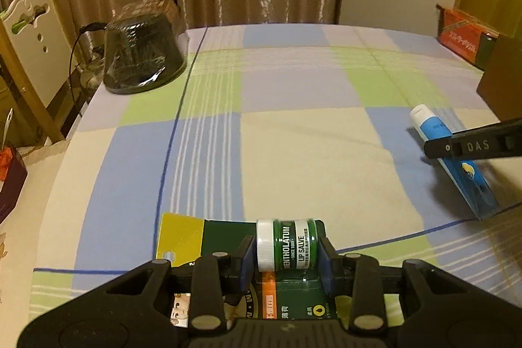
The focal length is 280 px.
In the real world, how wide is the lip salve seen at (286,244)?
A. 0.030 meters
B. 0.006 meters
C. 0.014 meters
A. 0.030 meters
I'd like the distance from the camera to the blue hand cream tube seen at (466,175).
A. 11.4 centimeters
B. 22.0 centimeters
B. 22.0 centimeters
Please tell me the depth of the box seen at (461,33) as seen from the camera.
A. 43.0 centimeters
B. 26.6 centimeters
A. 43.0 centimeters
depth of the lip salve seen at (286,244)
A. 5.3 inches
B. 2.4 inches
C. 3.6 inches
A. 5.3 inches
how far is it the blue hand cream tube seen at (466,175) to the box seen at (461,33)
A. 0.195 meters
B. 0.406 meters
B. 0.406 meters
